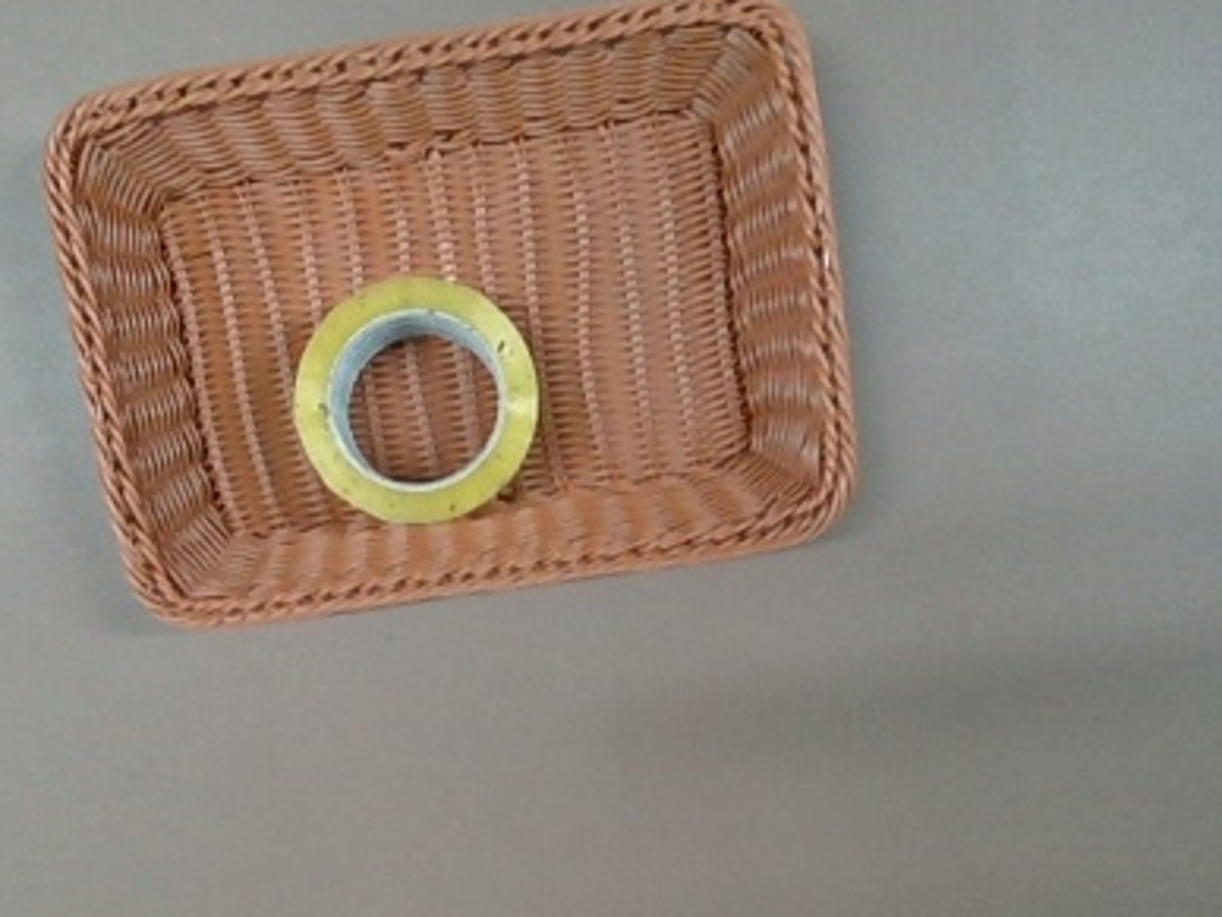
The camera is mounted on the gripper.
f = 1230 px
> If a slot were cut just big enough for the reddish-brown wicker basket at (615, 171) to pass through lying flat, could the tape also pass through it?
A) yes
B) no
A
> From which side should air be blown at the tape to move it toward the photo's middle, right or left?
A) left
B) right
A
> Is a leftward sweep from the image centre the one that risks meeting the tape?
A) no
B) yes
B
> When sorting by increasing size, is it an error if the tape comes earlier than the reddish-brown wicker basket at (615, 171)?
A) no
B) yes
A
